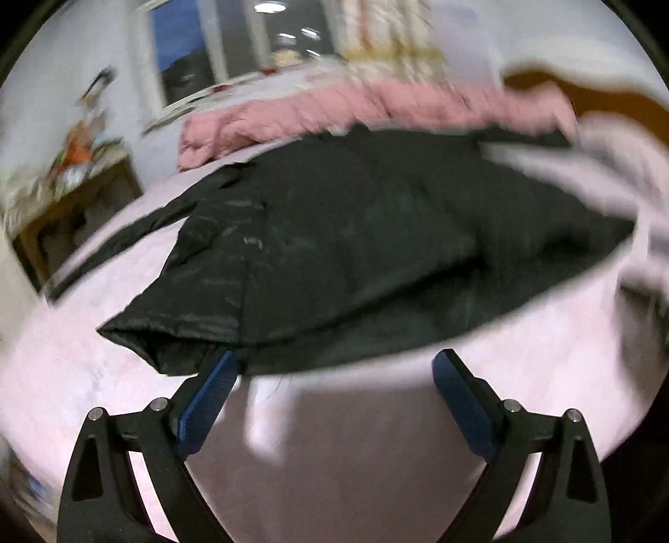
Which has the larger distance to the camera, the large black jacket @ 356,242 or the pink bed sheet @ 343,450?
the large black jacket
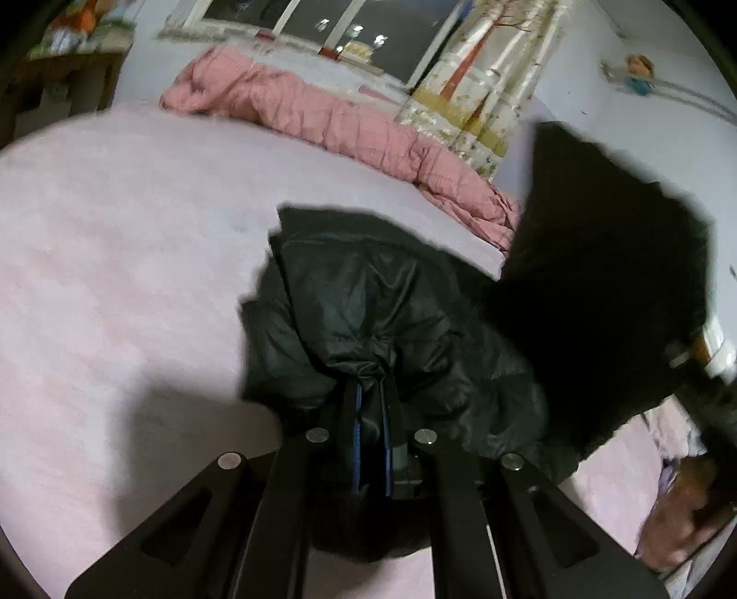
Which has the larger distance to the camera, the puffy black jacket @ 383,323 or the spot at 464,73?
the spot at 464,73
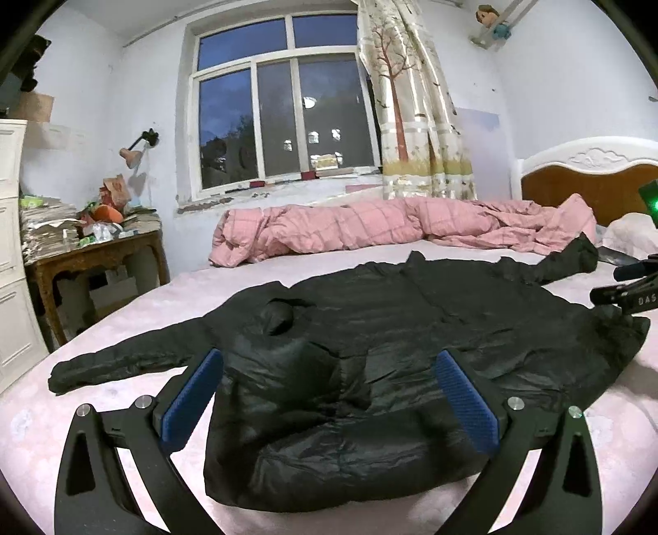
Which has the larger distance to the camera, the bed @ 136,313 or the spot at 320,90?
the spot at 320,90
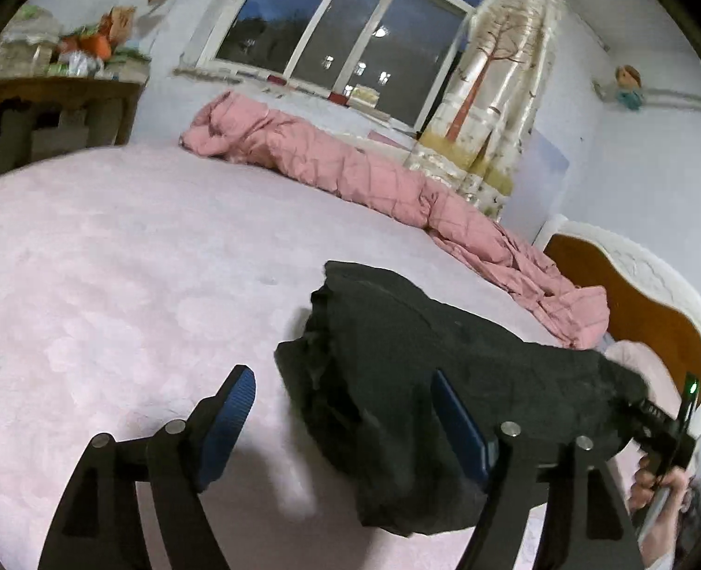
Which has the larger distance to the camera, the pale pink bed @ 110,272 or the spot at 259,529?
the pale pink bed @ 110,272
